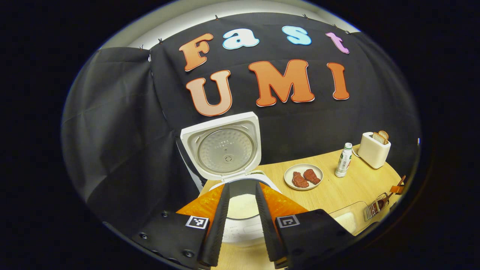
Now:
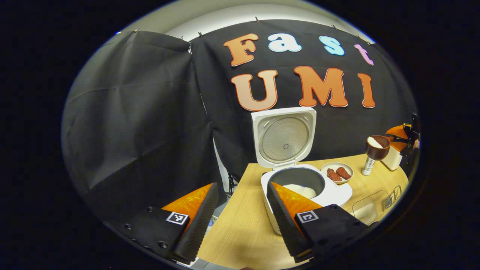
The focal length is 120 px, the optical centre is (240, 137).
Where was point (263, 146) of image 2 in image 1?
[201, 161]
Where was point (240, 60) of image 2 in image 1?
[193, 63]
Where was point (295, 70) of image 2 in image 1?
[250, 67]
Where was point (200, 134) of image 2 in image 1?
[163, 144]
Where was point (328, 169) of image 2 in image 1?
[294, 173]
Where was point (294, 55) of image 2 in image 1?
[250, 51]
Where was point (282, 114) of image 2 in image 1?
[214, 127]
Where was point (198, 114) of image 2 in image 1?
[158, 124]
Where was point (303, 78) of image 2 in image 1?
[259, 74]
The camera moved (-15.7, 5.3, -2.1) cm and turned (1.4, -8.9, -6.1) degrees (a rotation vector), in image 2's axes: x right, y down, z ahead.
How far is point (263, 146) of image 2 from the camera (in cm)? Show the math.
Same point in image 1: (201, 161)
Lens distortion: too large to triangulate
Depth by eye ≈ 41.3 cm
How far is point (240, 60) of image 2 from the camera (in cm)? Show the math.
Same point in image 1: (193, 63)
Lens distortion: too large to triangulate
Depth by eye ≈ 72.4 cm
